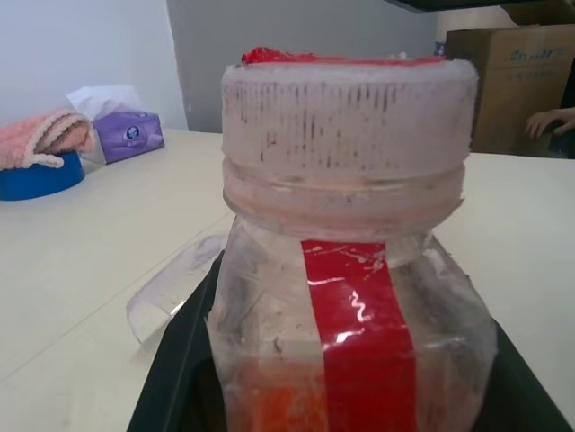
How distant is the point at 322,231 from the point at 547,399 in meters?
0.050

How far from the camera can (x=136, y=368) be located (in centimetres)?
21.6

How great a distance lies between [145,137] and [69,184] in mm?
172

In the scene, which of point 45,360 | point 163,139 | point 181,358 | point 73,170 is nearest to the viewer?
point 181,358

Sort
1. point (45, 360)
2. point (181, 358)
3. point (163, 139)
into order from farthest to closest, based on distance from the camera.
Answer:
1. point (163, 139)
2. point (45, 360)
3. point (181, 358)

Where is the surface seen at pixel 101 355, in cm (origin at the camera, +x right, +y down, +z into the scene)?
(-12.0, 8.9, 22.7)

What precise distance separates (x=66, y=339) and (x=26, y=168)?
1.038 feet

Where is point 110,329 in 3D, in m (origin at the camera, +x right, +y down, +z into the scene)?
(-0.124, 0.078, 0.247)

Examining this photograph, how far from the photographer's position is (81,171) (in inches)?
20.79

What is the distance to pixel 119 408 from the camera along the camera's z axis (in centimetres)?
19.2

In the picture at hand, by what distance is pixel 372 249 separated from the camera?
6.1cm

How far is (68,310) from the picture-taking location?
0.268 meters

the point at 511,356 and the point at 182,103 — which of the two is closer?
the point at 511,356

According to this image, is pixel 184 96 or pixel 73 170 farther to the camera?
pixel 184 96

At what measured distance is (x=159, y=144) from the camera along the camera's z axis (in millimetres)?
660

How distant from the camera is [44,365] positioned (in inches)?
8.75

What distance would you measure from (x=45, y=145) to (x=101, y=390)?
15.23 inches

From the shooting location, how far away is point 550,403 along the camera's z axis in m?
0.061

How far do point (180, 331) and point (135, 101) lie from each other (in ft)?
2.228

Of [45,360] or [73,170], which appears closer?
[45,360]

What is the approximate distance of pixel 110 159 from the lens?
23.34 inches

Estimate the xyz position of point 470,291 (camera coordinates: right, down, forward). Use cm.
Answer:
(3.6, 1.4, 6.9)

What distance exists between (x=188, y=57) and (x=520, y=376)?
0.853 meters
